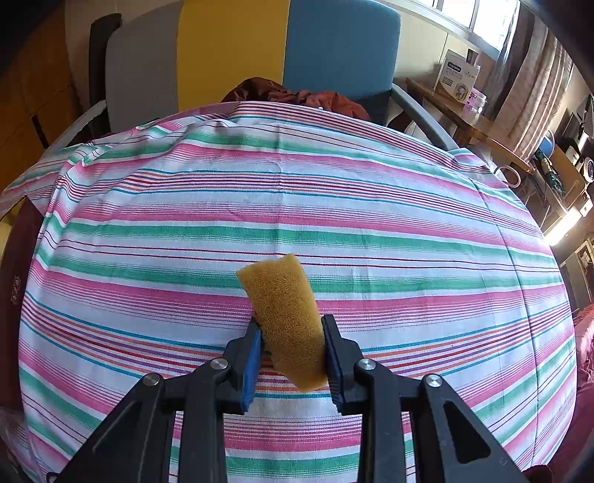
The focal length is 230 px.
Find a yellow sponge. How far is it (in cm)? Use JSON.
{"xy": [277, 287], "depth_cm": 11.1}
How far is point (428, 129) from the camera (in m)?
0.427
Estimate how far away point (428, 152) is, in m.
0.313
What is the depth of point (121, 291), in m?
0.150
